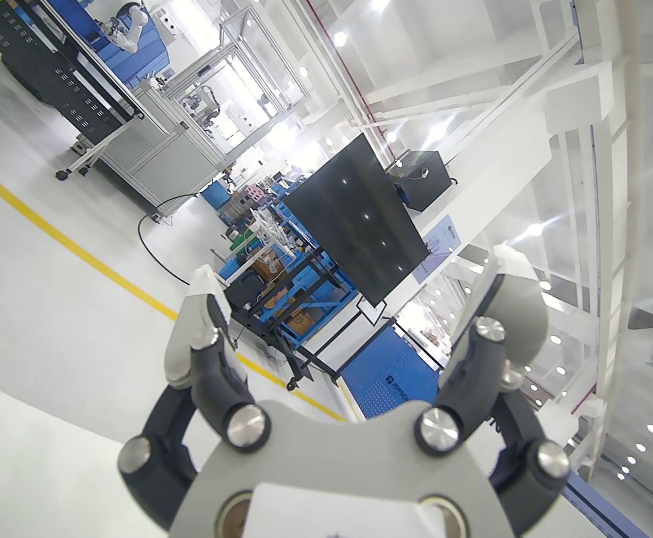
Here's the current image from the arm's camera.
Query: I'm trying to figure out if the blue board at (396, 379) or the spot at pixel (383, 234) is closer to the camera. Which?
a: the spot at pixel (383, 234)
b: the blue board at (396, 379)
Result: a: the spot at pixel (383, 234)
Query: Find the distance between the spot at pixel (339, 391) and the camera.
a: 3.46 m
b: 6.78 m
Result: a: 3.46 m
Query: How big is the depth gap between the spot at pixel (253, 193) and the spot at pixel (164, 277)?
a: 1.63 m
b: 2.88 m
Result: b: 2.88 m
Query: How far into the scene is the spot at pixel (378, 388), counting from the camera?
a: 4.76 m
b: 7.28 m
c: 2.04 m
d: 3.12 m
Result: d: 3.12 m
Query: how far away is the spot at pixel (117, 141) from the camera in this shot
a: 2.14 m
b: 1.03 m
Result: a: 2.14 m
Query: For this image, determine the depth of the black panel at (358, 221).
a: 2.17 m
b: 3.17 m
c: 1.49 m
Result: a: 2.17 m
